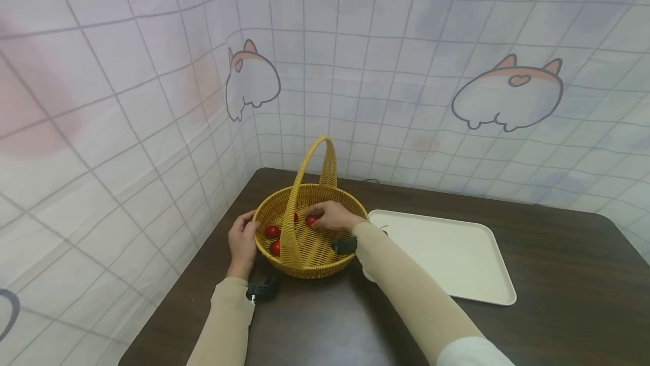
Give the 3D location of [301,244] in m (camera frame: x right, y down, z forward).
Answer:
(-0.057, 0.159, 0.594)

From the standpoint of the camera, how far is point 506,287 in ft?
1.67

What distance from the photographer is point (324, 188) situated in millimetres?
647

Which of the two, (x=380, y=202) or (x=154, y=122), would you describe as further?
(x=380, y=202)

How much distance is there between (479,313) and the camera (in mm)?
481

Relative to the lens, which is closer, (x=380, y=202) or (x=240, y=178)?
(x=240, y=178)

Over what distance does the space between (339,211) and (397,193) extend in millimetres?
359

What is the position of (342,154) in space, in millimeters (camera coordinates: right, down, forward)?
(50, -96, 759)

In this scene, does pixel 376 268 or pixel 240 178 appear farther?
pixel 240 178

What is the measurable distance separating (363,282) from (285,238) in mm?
235

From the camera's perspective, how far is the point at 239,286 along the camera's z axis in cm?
46.1

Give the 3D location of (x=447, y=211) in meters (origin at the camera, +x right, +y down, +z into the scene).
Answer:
(0.378, 0.097, 0.783)

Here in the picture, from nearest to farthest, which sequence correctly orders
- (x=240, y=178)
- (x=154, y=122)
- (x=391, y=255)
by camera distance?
(x=154, y=122)
(x=391, y=255)
(x=240, y=178)

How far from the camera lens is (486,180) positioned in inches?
28.32

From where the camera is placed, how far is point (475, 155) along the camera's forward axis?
0.66 meters

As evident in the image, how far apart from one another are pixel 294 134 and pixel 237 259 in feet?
1.35

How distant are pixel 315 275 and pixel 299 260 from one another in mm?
92

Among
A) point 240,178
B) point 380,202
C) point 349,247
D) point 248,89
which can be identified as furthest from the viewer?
point 380,202

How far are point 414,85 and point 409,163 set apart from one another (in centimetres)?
24.8

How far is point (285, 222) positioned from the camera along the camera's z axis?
0.38 m

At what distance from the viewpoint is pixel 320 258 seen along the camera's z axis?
56.6 cm

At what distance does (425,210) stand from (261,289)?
1.822 feet

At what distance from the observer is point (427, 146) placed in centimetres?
67.6
